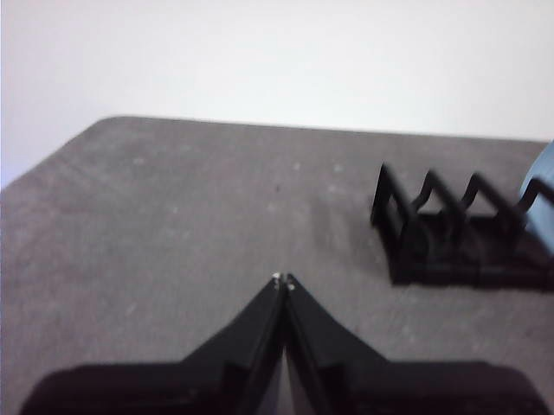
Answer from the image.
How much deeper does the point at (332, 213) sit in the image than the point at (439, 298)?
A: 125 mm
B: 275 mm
A
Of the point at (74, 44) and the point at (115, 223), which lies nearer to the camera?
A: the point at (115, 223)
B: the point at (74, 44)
A
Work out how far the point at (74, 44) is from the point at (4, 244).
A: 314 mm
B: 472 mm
B
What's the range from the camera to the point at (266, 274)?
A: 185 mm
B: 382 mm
B
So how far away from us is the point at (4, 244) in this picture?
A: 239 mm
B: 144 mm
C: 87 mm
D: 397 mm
D
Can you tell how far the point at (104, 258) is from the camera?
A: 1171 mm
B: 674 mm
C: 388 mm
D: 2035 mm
C
